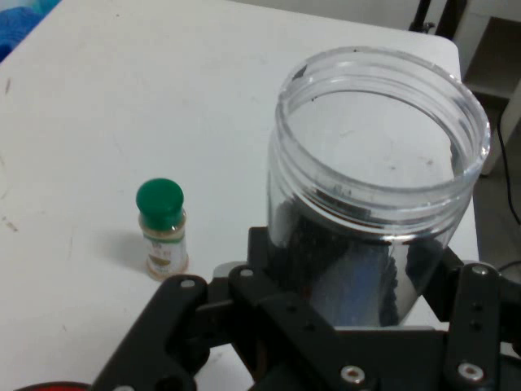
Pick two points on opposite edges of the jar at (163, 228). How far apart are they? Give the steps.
Real size ≈ 3.3 cm
Edge pixels: (143, 231), (184, 226)
Size in pixels = √((184 − 143)² + (231 − 226)²) = 41 px
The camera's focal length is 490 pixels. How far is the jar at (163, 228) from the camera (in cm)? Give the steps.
Distance from the camera = focal length × real size / size in pixels = 490 × 3.3 / 41 = 39.4 cm
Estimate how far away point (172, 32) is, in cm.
70.9
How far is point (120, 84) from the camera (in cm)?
62.7
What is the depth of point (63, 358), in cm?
39.9
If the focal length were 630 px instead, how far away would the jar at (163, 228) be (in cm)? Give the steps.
Distance from the camera = focal length × real size / size in pixels = 630 × 3.3 / 41 = 50.7 cm
